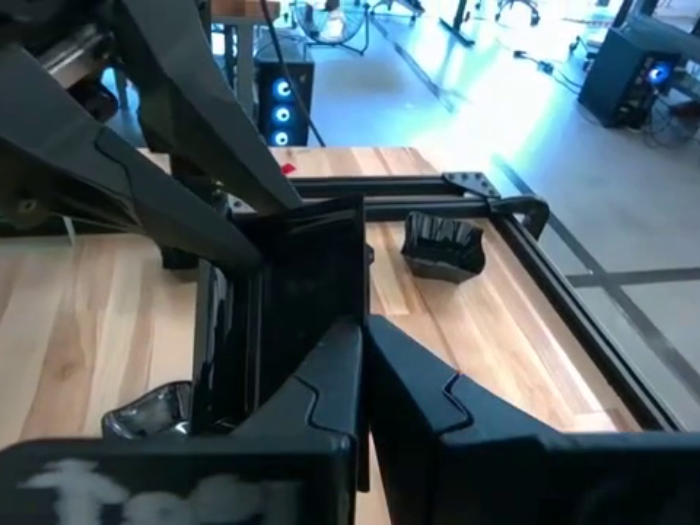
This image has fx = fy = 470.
Depth reading at the surface at (585, 285)? (in metres)

Roughly 1.92 m.

How much distance separates the camera from the surface at (423, 69)? (in metres)

Roughly 3.63 m.

How far away does the surface at (199, 34) sit from the point where this was shot? (in metres)

Roughly 0.12 m.

